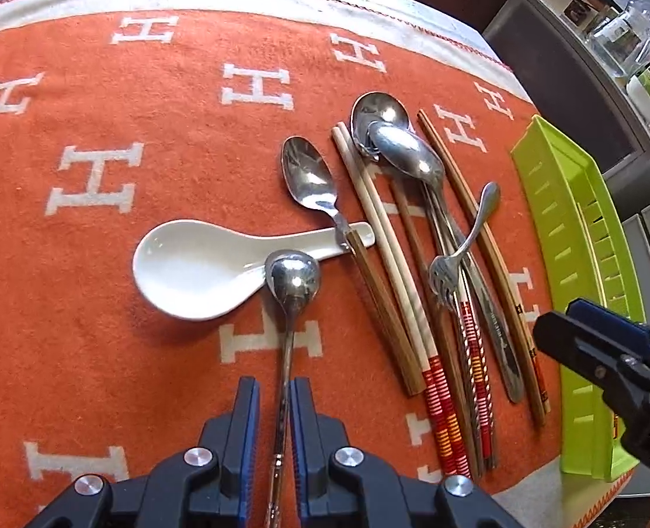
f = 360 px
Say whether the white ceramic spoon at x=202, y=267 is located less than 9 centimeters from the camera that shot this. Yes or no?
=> no
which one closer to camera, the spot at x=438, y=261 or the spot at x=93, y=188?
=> the spot at x=93, y=188
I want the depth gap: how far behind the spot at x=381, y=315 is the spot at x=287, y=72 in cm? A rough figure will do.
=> 6 centimeters
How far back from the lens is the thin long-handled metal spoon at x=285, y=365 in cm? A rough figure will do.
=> 15 centimeters
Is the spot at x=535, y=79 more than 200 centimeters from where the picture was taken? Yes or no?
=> no
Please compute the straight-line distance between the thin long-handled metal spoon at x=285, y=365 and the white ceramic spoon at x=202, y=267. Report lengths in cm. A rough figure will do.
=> 5 centimeters
